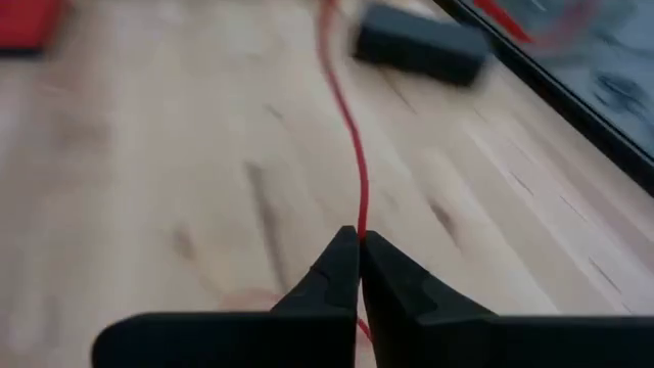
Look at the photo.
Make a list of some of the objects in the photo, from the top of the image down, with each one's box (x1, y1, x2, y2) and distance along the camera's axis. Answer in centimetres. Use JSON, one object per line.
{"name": "black-edged tray", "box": [433, 0, 654, 195], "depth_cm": 32.1}
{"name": "black rectangular block", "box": [355, 3, 491, 86], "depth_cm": 35.3}

